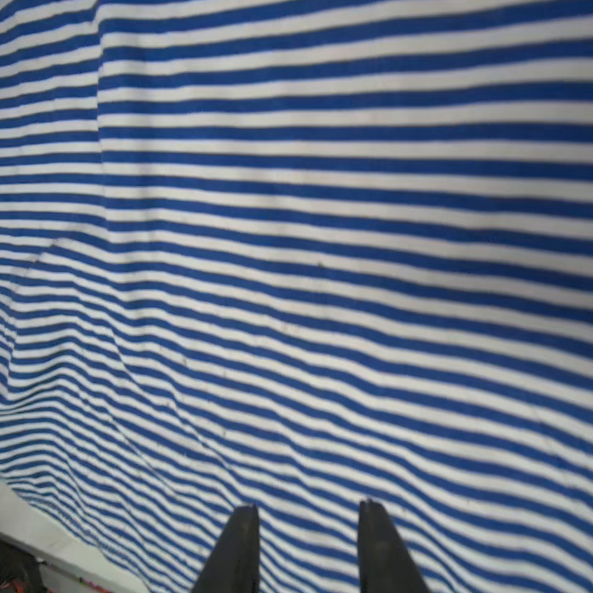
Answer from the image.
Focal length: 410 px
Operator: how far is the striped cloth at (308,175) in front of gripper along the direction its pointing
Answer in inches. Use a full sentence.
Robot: The forward distance from the fingertips along the gripper's pointing direction to the striped cloth at (308,175) is 3.6 in.
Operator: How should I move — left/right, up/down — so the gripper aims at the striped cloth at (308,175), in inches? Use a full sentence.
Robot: Lining the jaws up with the striped cloth at (308,175) requires a translation of 0.1 in to the right and 2.2 in up.
